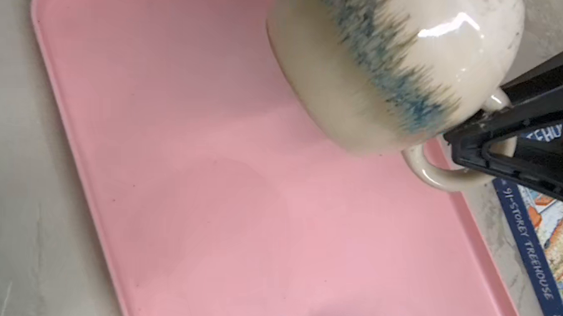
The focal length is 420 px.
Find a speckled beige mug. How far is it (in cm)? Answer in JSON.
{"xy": [396, 16], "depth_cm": 15.0}
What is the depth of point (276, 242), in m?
0.280
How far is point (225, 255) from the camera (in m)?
0.264
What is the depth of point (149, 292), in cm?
23.9
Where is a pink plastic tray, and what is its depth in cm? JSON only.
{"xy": [291, 263], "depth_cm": 28.0}
